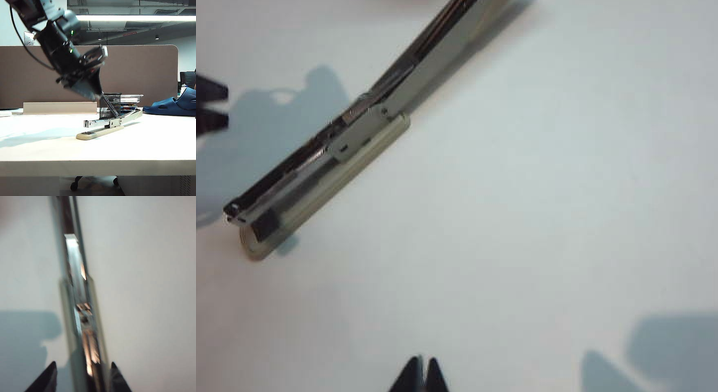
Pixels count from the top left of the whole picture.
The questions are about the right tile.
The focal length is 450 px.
Operator: Report fingertip-to-whole stapler at 364,118 range.
Robot: About 25.5 cm from the whole stapler at 364,118.
